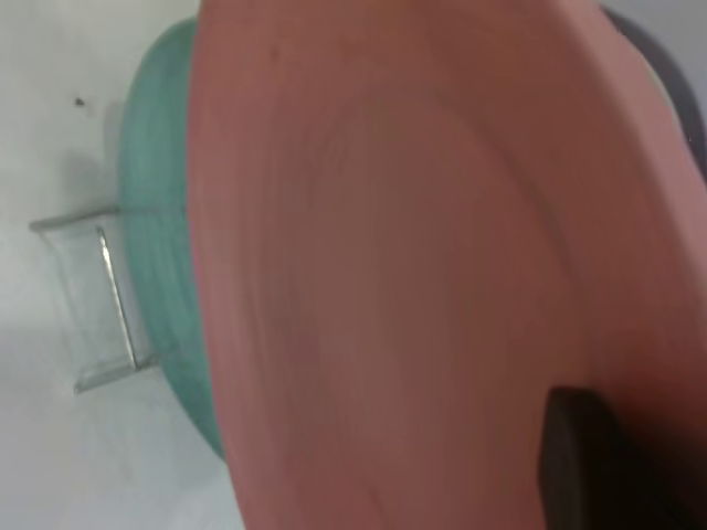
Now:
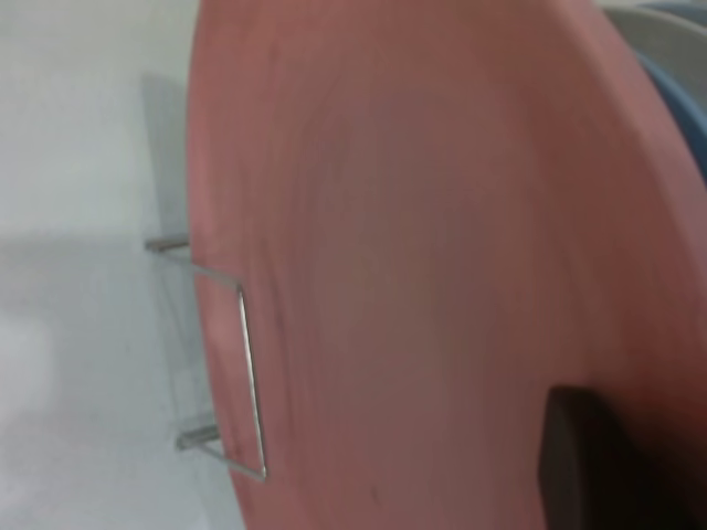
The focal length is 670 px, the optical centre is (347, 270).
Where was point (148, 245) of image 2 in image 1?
[33, 226]
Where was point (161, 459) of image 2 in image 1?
[64, 403]
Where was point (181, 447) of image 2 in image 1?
[80, 390]
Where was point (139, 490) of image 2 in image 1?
[47, 430]
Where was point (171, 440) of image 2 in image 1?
[69, 386]
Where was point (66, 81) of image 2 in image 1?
out of view
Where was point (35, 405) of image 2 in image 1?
out of view
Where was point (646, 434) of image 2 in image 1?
on the gripper
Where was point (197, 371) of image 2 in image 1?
[88, 329]
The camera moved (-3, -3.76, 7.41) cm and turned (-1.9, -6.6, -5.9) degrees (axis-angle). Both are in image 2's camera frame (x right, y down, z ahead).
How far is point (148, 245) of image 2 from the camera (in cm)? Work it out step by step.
In image 1: (33, 226)
Lens distortion: small
Corrected for the turn = (33, 226) rotated by (1.9, 6.6, 5.9) degrees = (129, 179)
Shift in y = 179 - 245 = -66 px
Pixels from centre = 179 - 270 = -91 px
Depth = (focal length · move down - pixels from centre · move ahead) / shift = (670 · (-3.76) - (-91) · 7.41) / (-66) = (-2519.2 - (-674.31)) / (-66) = -1844.89 / (-66) = 28.0 cm
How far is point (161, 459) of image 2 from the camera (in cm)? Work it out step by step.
In image 1: (64, 403)
Lens distortion: small
Corrected for the turn = (64, 403) rotated by (1.9, 6.6, 5.9) degrees = (142, 351)
Shift in y = 351 - 459 = -108 px
Pixels from centre = 351 - 270 = 81 px
Depth = (focal length · move down - pixels from centre · move ahead) / shift = (670 · (-3.76) - 81 · 7.41) / (-108) = (-2519.2 - 600.21) / (-108) = -3119.41 / (-108) = 28.9 cm
